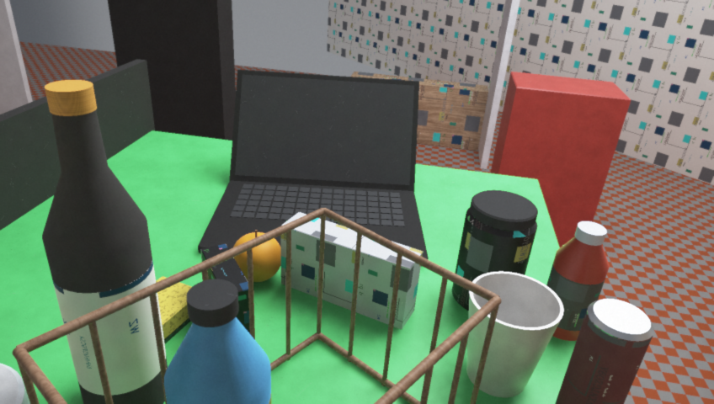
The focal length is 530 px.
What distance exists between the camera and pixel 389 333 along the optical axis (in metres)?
0.505

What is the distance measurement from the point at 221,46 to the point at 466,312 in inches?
52.69

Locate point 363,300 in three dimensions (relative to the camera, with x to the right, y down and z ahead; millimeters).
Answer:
(7, 116, 622)

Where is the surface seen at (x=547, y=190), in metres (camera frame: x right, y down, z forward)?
(0.822, -0.049, 2.278)

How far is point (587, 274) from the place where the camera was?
0.572 metres

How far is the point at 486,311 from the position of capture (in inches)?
15.42

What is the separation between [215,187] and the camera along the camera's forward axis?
2.957ft

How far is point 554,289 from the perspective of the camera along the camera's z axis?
0.603 m

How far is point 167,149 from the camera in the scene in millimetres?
1029

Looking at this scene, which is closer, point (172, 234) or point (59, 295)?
point (59, 295)

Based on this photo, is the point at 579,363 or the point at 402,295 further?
the point at 402,295

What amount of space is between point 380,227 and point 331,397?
32.0 cm

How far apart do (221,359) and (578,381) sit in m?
0.323

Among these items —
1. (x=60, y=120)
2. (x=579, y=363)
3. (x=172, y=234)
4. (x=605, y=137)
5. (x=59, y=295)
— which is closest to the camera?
(x=60, y=120)

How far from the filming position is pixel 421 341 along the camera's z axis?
1.965 ft

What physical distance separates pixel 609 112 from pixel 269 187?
169.0 centimetres

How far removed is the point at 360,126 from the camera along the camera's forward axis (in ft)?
3.003

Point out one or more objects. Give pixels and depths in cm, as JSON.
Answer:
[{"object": "bottle", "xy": [578, 276], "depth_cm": 57.6}, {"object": "cup", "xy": [511, 341], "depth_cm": 48.7}, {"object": "jar", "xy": [495, 237], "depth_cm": 58.7}, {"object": "laptop", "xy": [321, 156], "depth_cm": 90.9}]
